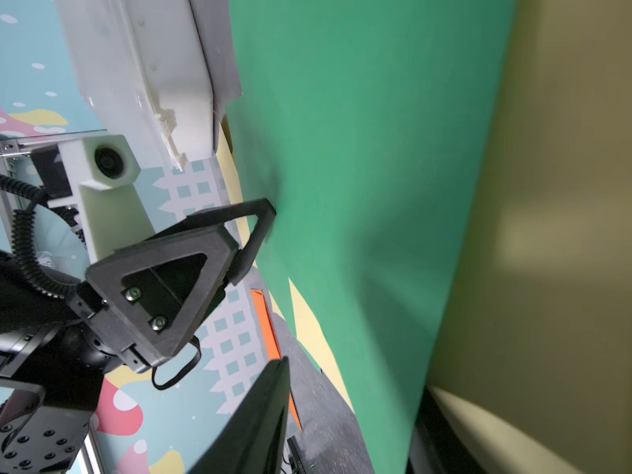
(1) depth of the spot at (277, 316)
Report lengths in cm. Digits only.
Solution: 33.9
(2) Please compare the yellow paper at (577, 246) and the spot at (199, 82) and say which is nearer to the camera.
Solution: yellow paper at (577, 246)
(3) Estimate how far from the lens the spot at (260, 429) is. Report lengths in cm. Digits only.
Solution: 6.3
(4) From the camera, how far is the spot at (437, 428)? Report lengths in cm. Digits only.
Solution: 6.2
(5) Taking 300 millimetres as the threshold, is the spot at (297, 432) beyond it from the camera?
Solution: yes
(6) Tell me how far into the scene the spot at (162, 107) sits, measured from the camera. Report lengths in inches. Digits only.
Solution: 12.8
